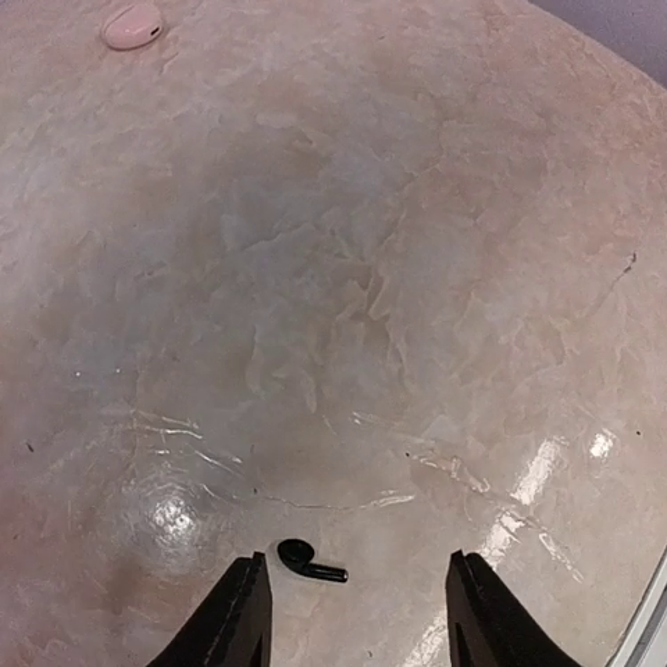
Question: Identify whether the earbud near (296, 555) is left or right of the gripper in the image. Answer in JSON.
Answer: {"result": "left"}

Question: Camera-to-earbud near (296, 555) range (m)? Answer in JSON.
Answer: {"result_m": 0.195}

